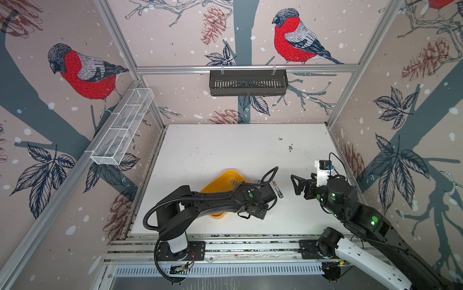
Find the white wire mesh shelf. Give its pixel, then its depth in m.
(111, 146), 0.722 m
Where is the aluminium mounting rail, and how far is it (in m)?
(123, 250), 0.766 m
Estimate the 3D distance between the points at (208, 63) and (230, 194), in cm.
72.5
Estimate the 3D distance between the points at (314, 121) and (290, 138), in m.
0.265
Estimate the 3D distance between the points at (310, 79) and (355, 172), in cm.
59.5
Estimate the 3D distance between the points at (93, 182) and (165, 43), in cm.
69.7
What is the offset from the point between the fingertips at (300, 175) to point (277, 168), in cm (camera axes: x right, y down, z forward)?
-9.5, -2.9, -1.0
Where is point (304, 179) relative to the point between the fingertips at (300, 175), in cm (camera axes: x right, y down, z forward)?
-2.5, -0.7, -10.1
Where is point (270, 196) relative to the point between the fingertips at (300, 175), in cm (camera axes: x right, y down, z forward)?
-13.2, 6.3, -6.1
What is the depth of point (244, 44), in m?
0.886
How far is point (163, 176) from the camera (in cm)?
98.3
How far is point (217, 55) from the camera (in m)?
0.922
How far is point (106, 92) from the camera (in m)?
0.774
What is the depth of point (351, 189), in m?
0.481
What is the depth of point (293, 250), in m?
0.763
